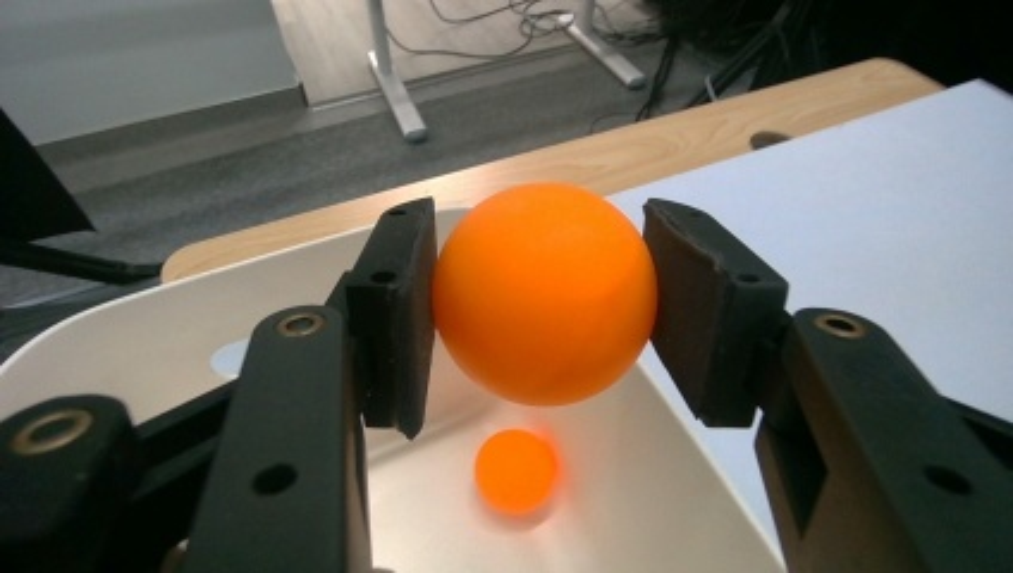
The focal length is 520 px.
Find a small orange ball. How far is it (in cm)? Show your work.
Location: (514, 459)
Edges: (501, 511), (528, 432)
Apparent span = √((528 - 501)² + (511 - 432)²) = 83 px
Real span ≈ 4.0 cm
Depth = focal length · real span / apparent span = 520 · 4.0 / 83 = 25.1 cm
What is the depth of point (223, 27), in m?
1.484
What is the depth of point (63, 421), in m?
0.060
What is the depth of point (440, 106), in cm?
173.7
